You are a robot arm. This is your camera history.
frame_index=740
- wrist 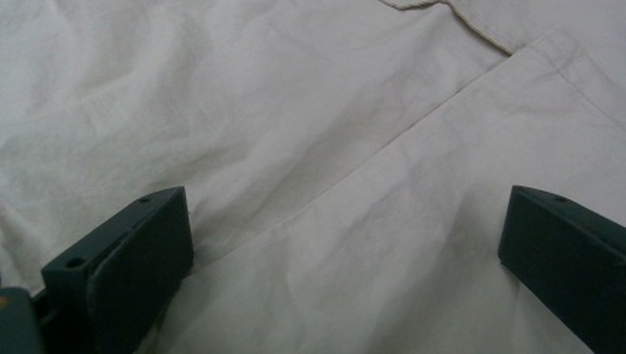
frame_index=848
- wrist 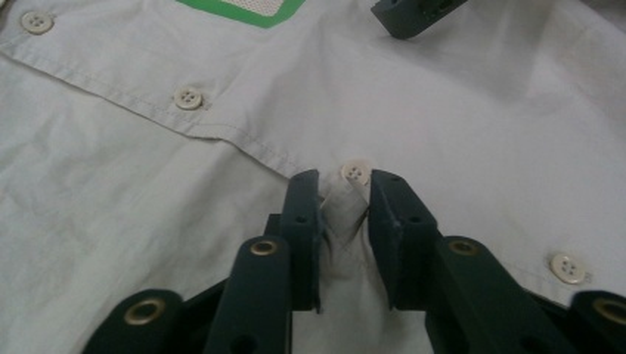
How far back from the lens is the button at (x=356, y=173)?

109 mm

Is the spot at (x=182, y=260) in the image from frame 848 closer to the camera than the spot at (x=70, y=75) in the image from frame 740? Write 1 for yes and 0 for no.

1

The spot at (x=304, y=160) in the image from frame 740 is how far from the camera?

105 mm

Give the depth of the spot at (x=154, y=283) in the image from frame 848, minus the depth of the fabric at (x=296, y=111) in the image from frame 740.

-22 mm

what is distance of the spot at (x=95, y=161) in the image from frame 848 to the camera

111 mm

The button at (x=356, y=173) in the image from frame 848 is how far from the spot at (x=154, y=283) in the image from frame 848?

71 mm

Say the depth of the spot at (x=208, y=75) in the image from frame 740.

122 mm

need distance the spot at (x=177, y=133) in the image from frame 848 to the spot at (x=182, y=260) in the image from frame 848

49 mm

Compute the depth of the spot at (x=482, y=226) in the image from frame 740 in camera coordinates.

97 mm

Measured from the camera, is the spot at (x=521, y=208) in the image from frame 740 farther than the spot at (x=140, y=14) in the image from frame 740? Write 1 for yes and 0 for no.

0

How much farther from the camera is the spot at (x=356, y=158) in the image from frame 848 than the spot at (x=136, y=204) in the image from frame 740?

50 mm

